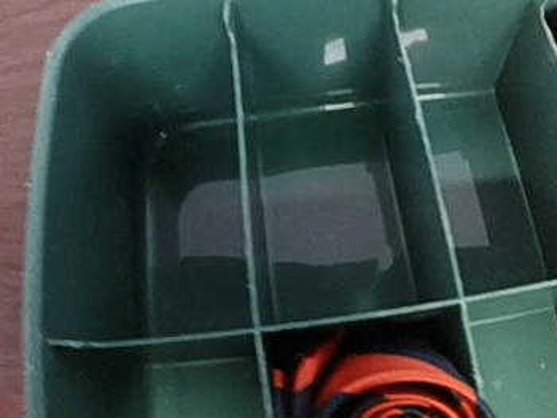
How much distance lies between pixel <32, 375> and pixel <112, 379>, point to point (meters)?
About 0.049 m.
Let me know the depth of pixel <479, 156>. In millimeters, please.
Estimated at 232 mm.
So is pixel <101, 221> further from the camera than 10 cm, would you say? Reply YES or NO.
YES
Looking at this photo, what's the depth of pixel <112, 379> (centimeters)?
Its depth is about 17.7 cm.
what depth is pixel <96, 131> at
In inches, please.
It's roughly 7.7 in from the lens.
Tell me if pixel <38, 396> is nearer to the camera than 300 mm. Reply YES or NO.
YES
